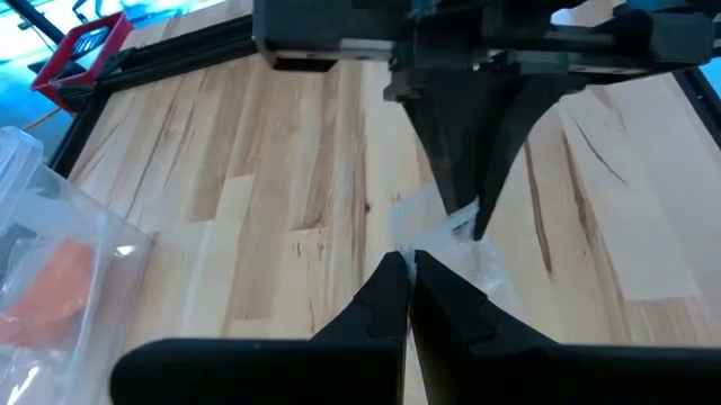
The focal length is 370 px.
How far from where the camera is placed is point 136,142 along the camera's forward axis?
1.658ft

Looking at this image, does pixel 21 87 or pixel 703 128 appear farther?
pixel 21 87

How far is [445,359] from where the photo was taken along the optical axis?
0.220 ft

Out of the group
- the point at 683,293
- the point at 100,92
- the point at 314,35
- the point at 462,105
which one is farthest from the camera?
the point at 100,92

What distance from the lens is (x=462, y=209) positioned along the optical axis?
0.16 meters

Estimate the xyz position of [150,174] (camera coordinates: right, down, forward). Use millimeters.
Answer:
(-271, -39, 459)

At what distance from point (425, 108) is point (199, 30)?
0.57 m

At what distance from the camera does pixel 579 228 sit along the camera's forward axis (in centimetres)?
27.6

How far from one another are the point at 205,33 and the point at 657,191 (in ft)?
2.05

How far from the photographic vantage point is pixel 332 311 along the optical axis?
0.30 metres

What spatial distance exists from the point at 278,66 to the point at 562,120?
27.3 cm

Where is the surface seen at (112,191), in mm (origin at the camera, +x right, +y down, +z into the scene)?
(-324, -18, 464)

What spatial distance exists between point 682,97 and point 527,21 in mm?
269

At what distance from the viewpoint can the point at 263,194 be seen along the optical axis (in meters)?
0.39

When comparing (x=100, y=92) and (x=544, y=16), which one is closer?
(x=544, y=16)

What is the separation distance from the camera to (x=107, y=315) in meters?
0.36

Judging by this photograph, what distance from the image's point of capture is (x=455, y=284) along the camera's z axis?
0.08m
